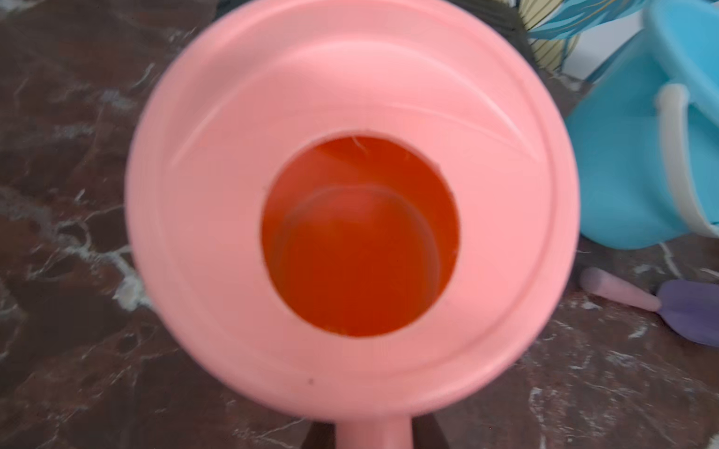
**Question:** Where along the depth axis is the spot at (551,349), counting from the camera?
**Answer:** approximately 301 millimeters

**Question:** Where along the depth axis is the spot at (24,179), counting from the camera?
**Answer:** approximately 259 millimeters

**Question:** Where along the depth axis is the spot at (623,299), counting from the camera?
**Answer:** approximately 327 millimeters

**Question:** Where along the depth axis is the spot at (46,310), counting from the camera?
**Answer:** approximately 226 millimeters

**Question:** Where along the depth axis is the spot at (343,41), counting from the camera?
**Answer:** approximately 72 millimeters

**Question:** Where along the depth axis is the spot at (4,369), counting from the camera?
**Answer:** approximately 209 millimeters

